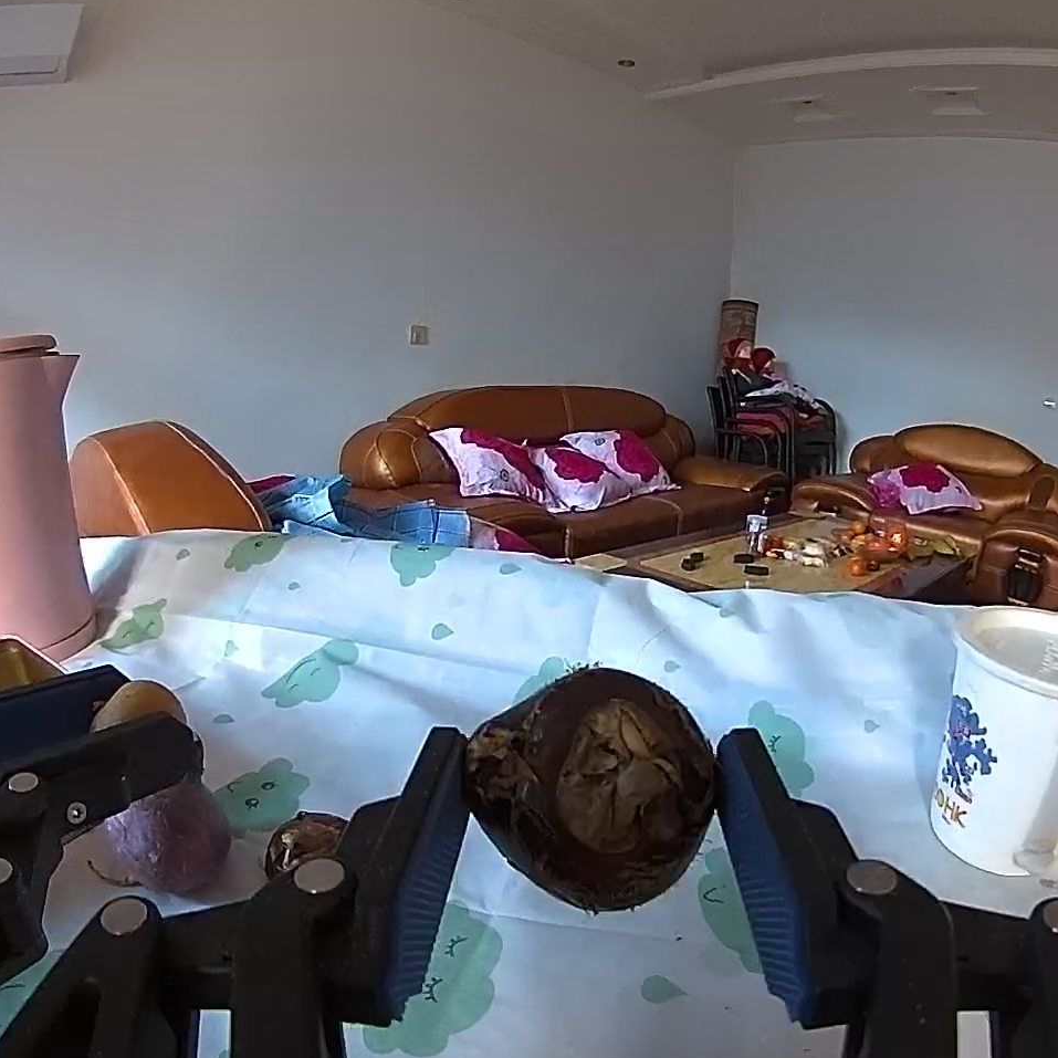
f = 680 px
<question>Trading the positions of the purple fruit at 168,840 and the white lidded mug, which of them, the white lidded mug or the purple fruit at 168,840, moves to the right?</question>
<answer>the purple fruit</answer>
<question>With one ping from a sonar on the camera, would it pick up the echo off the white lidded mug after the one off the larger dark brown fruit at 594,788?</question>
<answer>yes</answer>
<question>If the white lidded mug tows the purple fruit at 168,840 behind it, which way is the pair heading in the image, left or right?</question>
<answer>right</answer>
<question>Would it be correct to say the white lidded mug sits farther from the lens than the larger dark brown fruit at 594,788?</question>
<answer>yes</answer>
